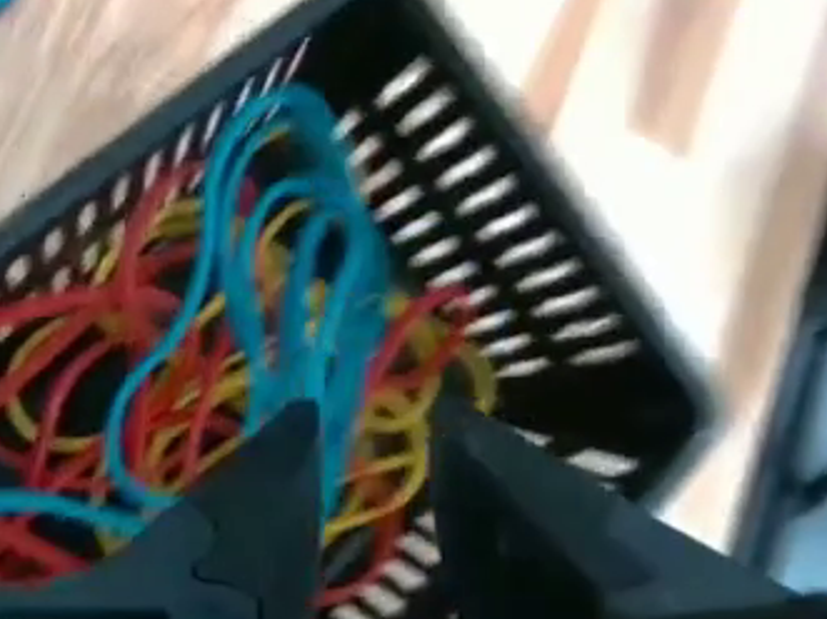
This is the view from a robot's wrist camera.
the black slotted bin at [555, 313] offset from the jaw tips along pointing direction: 0.060 meters
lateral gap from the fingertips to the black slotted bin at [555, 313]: Right: 0.040 meters
